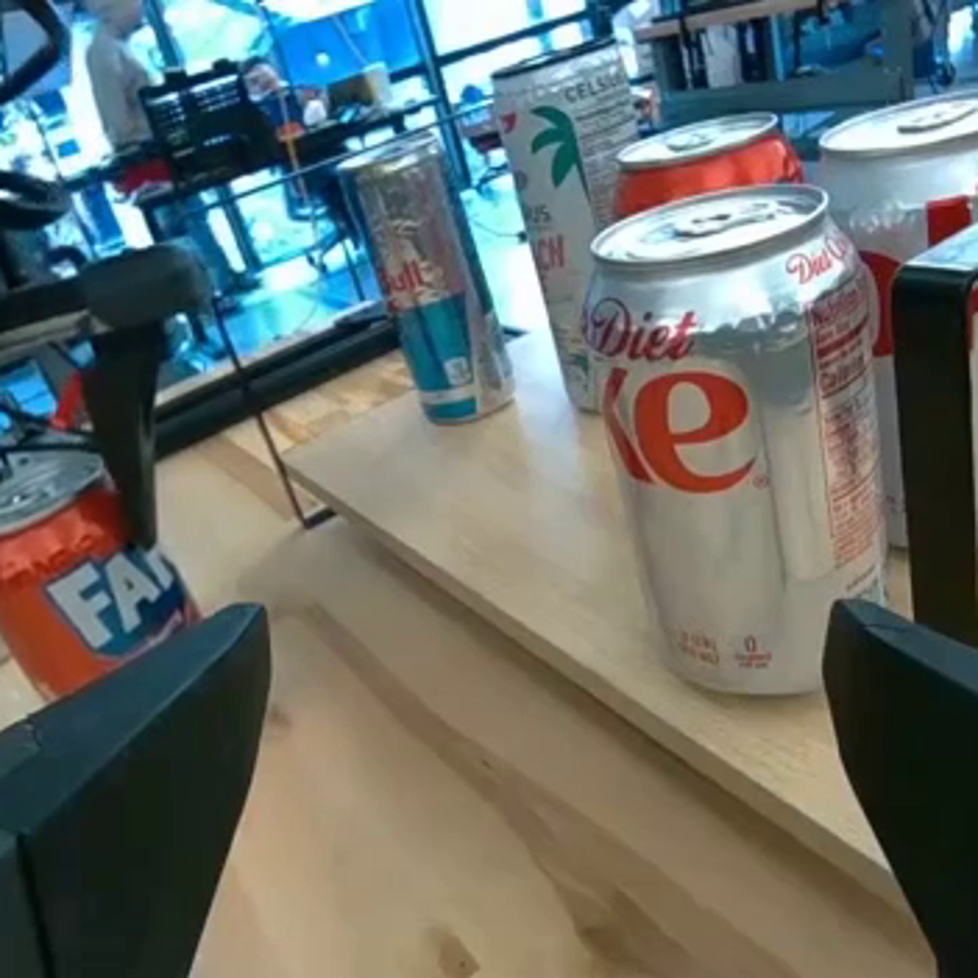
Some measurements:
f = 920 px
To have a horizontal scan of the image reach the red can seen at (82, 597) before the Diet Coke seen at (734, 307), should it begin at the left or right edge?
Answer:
left
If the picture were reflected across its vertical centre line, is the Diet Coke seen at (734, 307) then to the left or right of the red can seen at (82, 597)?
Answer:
left
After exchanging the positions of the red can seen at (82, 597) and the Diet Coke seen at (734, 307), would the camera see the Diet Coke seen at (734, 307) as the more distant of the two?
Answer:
yes
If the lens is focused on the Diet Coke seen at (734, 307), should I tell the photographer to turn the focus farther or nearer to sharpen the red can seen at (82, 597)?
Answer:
farther
